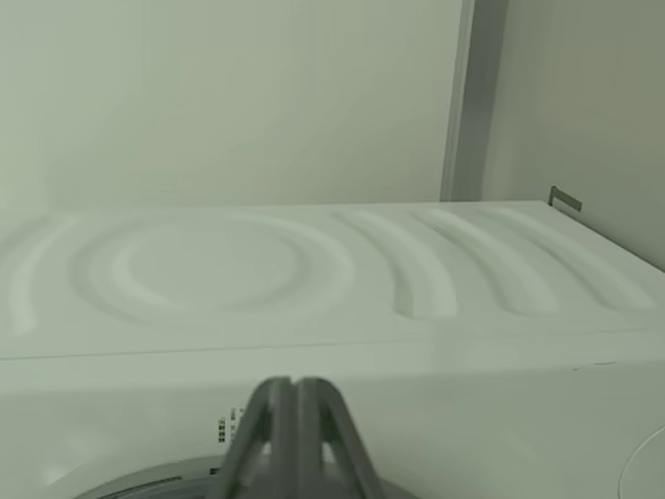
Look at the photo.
Point (16, 91) has a depth from the camera of 40.9 in.
Between point (46, 450) and point (571, 183), the greater distance from the camera belongs to point (571, 183).
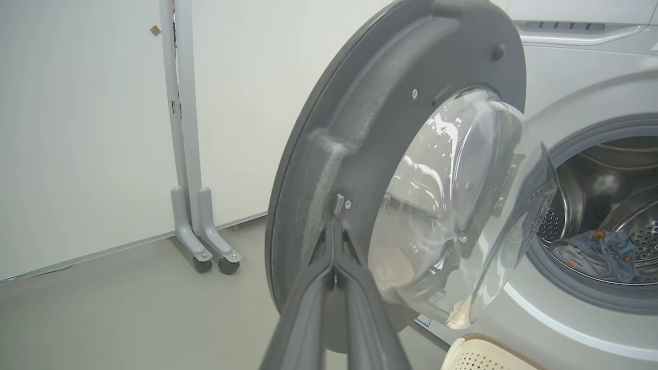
Point (188, 344) has a depth from the camera of 19.0 in.
Between point (524, 328) and point (538, 106), the greater distance from the camera belongs to point (524, 328).
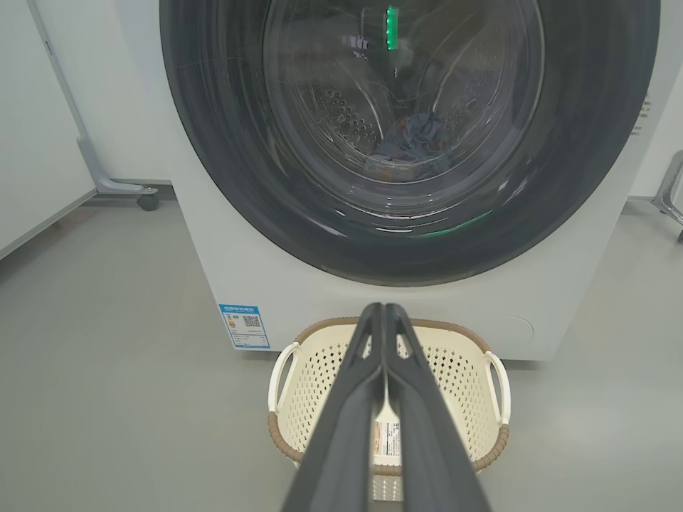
Point (297, 218) has a depth from the camera of 16.7 in.
Between point (445, 313) and point (378, 245), the greater distance from the camera belongs to point (445, 313).
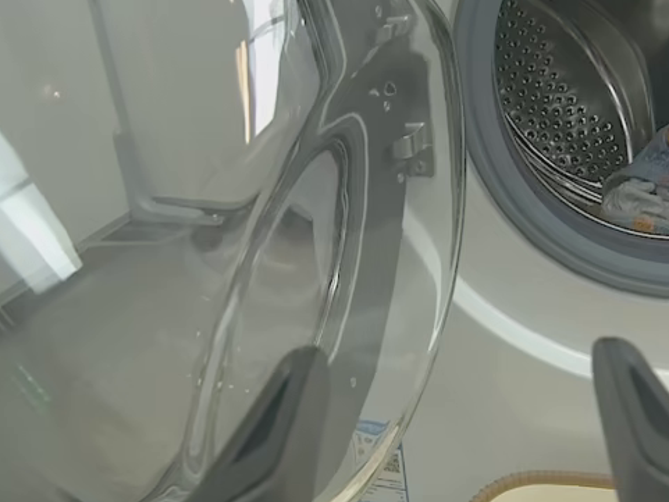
Point (621, 294) has a depth from the camera of 18.7 in.
